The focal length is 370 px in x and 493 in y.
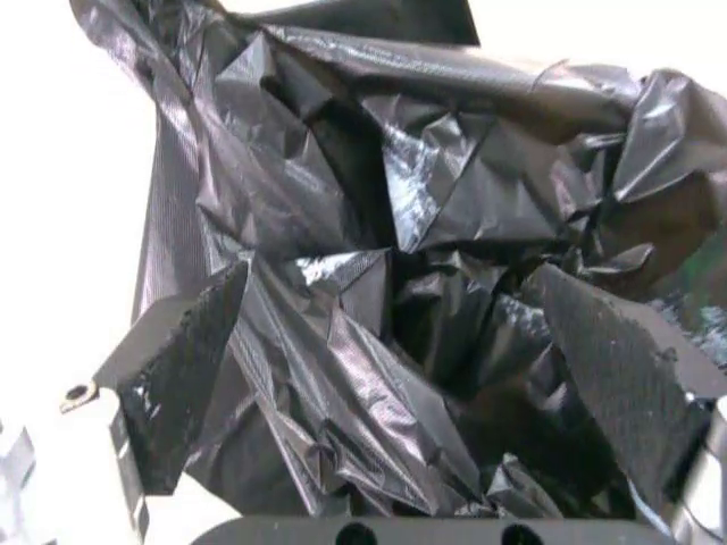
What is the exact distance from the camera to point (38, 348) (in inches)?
7.69

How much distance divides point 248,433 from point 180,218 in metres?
0.096

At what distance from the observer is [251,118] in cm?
17.7

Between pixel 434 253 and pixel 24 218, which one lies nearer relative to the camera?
pixel 434 253

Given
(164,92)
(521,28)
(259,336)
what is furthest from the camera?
(521,28)

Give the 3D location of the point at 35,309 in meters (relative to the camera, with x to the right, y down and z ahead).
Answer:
(-0.176, 0.014, 0.192)

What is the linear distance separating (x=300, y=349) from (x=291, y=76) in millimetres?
111

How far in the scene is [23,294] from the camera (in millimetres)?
189

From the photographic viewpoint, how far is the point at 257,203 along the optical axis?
7.35 inches

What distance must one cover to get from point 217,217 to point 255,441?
9.7cm

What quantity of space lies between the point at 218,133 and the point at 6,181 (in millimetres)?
109

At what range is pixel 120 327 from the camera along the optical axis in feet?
0.690

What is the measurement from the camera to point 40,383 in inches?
7.80

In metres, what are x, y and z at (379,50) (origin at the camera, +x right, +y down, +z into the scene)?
(0.008, -0.086, 0.187)

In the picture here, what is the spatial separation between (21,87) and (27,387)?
0.118m

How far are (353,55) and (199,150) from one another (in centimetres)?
8.5

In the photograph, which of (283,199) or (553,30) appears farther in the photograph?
(553,30)

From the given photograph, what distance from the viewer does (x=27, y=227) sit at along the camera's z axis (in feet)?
0.607

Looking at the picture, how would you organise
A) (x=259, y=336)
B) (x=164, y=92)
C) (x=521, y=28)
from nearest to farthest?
(x=259, y=336) < (x=164, y=92) < (x=521, y=28)

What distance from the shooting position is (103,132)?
0.630ft

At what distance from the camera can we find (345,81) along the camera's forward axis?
192mm

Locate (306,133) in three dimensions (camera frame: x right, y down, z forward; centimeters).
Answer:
(-3.0, -5.4, 18.8)
